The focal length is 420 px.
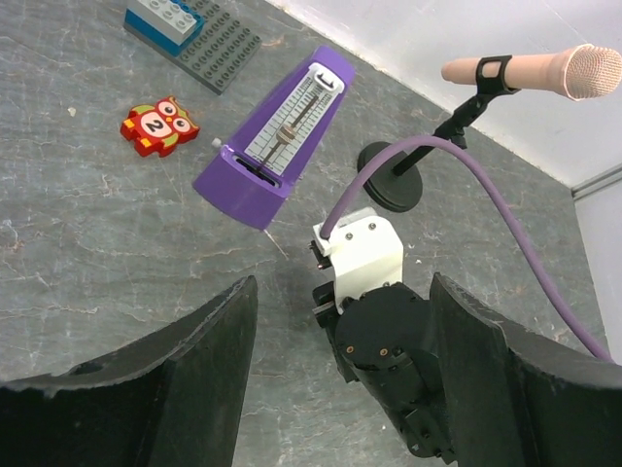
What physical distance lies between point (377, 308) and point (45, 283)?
284mm

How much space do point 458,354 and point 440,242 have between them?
1.794 ft

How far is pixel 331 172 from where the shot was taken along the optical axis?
578 mm

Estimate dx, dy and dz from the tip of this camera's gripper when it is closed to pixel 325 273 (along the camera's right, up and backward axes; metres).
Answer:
(0.006, -0.029, -0.356)

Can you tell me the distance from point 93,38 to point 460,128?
0.433 meters

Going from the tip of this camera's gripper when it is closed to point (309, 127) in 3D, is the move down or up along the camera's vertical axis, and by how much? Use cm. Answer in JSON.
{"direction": "up", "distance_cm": 11.6}

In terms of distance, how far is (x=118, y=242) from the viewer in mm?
406

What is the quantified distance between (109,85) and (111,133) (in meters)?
0.062

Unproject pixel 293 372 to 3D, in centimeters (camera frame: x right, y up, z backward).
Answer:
(-1.7, -14.4, -43.9)

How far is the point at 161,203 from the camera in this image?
44.2 centimetres

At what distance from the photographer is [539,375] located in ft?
0.216

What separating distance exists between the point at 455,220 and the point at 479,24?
0.331m

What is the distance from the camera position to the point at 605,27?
64.7cm

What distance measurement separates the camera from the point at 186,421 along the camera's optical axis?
0.281 ft

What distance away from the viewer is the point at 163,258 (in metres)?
0.421

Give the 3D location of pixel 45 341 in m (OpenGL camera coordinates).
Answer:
(-0.210, -0.085, -0.351)

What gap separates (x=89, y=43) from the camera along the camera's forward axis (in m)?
0.475

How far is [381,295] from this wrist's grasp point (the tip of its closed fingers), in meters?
0.117

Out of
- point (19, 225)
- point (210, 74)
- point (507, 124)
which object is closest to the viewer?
point (19, 225)

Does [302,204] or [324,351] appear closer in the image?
[324,351]

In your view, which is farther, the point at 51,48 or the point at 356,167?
the point at 356,167

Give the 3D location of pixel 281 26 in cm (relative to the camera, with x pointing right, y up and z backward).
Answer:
(-4.4, 31.6, -64.5)

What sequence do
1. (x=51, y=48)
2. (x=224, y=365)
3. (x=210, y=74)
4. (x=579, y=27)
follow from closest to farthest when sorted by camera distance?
1. (x=224, y=365)
2. (x=51, y=48)
3. (x=210, y=74)
4. (x=579, y=27)

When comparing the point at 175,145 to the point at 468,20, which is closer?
the point at 175,145

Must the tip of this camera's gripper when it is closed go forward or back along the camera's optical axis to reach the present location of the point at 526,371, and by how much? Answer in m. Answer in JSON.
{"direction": "back", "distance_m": 0.078}

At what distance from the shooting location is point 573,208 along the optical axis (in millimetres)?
918
